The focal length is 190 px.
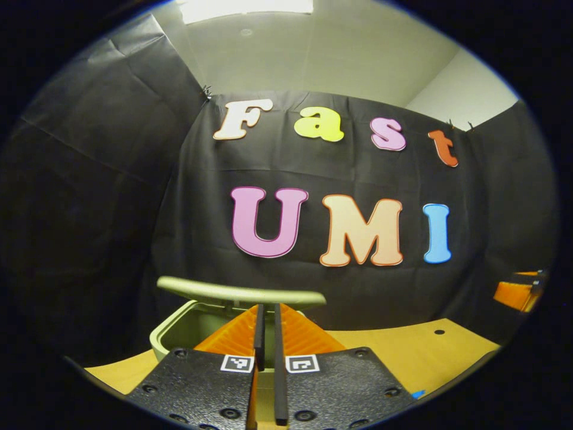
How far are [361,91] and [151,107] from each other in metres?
2.039

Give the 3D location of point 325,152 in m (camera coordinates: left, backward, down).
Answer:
(-0.167, -0.751, -0.296)

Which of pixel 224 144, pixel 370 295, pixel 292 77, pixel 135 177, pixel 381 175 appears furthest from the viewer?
pixel 292 77

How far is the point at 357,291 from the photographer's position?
2.118 feet

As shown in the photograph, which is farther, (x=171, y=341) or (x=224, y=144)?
(x=224, y=144)

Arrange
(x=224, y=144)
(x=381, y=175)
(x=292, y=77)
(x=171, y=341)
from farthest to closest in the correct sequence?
(x=292, y=77) → (x=224, y=144) → (x=381, y=175) → (x=171, y=341)

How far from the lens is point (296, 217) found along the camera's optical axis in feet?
2.318

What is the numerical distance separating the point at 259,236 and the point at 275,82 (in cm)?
194.6

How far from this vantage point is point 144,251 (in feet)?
2.077

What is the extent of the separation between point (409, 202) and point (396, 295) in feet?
1.427

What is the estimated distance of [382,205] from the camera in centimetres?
68.8

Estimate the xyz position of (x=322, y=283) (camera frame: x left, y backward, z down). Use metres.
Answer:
(-0.138, -0.672, 0.292)

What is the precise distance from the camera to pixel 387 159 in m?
0.722

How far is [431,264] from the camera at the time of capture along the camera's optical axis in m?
0.605

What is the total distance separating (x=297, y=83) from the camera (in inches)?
62.75

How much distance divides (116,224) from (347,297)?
2.927 feet

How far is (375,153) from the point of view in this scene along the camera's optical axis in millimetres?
732

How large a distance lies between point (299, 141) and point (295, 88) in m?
1.528

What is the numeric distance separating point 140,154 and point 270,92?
0.752 metres

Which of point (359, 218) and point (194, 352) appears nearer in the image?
point (194, 352)

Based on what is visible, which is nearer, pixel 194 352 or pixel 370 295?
pixel 194 352

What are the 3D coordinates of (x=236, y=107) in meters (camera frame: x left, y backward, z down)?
(0.253, -0.828, -0.645)

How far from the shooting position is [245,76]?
1.516 metres
